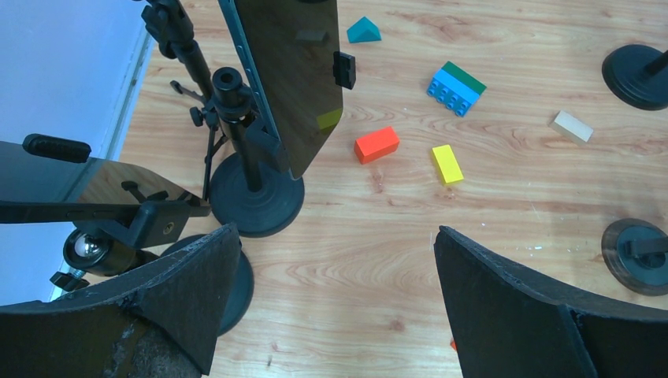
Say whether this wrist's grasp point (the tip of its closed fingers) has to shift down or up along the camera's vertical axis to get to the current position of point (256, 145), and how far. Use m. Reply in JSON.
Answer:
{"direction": "up", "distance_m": 0.045}

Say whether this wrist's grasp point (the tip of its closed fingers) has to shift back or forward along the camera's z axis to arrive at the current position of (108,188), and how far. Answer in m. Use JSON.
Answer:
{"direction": "forward", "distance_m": 0.037}

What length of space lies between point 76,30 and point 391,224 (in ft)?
1.46

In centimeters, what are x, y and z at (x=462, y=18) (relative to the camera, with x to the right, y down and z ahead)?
(19.3, -27.5, 53.4)

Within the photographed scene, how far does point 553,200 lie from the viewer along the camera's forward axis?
43.2 cm

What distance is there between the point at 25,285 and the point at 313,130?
1.184 feet

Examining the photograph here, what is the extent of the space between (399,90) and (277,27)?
0.36 m

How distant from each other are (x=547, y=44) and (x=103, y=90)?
65.1 centimetres

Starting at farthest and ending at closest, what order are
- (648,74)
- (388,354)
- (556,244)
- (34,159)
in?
1. (648,74)
2. (556,244)
3. (388,354)
4. (34,159)

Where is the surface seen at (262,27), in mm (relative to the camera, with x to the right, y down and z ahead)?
(-32, -67, 138)

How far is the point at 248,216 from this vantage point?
383 mm

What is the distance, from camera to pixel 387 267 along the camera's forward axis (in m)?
0.39

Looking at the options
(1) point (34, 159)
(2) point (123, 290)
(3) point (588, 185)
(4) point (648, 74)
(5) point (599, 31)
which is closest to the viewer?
(2) point (123, 290)

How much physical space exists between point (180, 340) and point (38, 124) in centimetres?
40.1

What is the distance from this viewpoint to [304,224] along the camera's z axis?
1.319ft

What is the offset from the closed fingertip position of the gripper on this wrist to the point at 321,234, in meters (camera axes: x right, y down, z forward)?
(-0.021, 0.032, 0.249)

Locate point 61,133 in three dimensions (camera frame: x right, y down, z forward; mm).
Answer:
(-321, -68, 386)

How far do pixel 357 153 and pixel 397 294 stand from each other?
176 mm

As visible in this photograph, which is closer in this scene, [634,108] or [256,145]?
[256,145]

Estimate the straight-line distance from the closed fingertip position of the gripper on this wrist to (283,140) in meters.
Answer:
0.07

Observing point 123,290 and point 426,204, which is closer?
point 123,290

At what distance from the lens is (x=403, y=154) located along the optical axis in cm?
44.2

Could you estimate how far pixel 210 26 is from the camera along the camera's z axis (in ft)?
1.64

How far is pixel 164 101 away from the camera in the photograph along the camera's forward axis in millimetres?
449

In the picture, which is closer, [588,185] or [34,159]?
[34,159]

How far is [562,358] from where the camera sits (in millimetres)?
67

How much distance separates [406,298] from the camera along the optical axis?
14.90 inches
